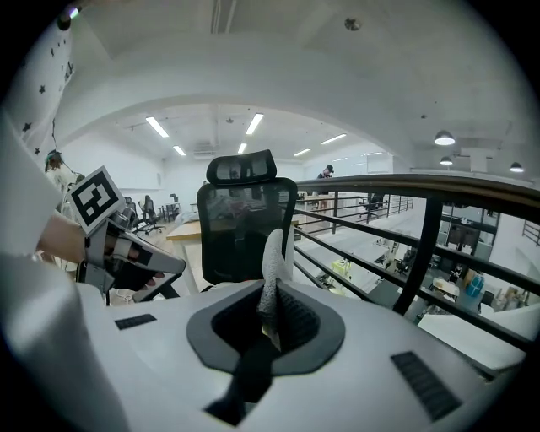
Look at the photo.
<question>Need the farther of the surface at 267,124 and the surface at 259,168 from the camera. Return JSON.</question>
<answer>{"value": "surface at 267,124"}</answer>
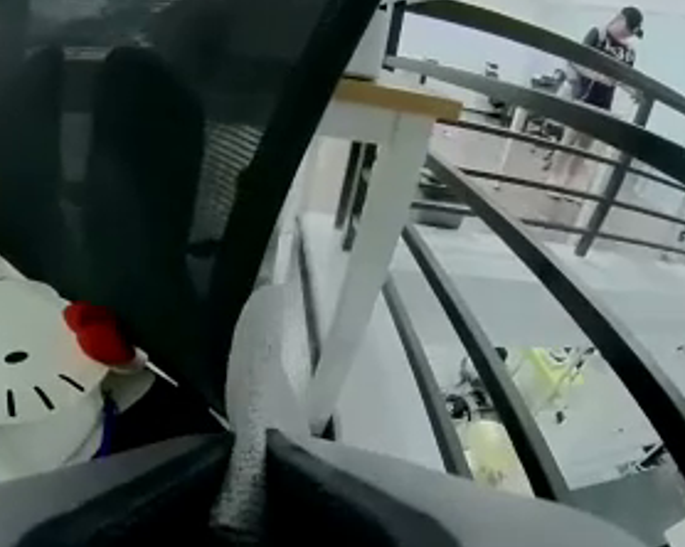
<question>Need the farther of the surface at 563,38 and the surface at 188,469 from the camera. Return JSON.</question>
<answer>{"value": "surface at 563,38"}</answer>
